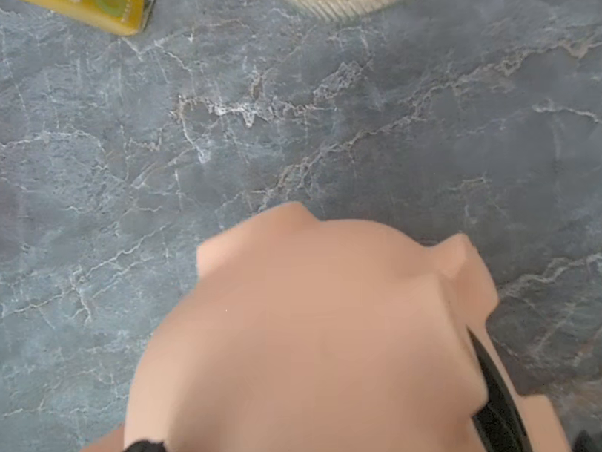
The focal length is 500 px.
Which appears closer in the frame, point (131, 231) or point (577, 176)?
point (577, 176)

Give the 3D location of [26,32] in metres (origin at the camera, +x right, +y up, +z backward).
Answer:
(-0.125, 0.085, -0.245)

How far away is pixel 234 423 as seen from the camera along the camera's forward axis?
0.335 ft

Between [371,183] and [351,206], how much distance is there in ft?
0.038

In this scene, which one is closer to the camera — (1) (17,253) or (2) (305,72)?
(2) (305,72)

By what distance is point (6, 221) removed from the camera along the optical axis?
0.256 meters

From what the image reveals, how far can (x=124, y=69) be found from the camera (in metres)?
0.225

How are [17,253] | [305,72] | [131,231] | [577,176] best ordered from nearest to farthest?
[577,176]
[305,72]
[131,231]
[17,253]

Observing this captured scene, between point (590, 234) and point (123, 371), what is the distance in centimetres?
19.7

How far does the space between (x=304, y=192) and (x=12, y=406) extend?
17.3 centimetres

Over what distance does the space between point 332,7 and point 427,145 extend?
0.057 m

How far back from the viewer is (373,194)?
0.186 m

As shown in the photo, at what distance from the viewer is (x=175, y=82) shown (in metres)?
0.216

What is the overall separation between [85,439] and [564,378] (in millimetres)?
204

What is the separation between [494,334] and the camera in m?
0.172

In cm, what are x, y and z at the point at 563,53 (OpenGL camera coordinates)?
(9.0, 5.5, -15.5)

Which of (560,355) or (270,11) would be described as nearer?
(560,355)

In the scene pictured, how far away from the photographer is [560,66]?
156 mm

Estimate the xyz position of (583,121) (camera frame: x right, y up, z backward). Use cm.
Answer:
(9.6, 3.3, -15.5)

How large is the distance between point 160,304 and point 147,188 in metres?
0.047

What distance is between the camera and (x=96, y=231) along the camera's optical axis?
0.237 meters

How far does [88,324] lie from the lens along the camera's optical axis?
0.241 m

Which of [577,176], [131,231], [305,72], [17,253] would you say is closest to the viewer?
[577,176]
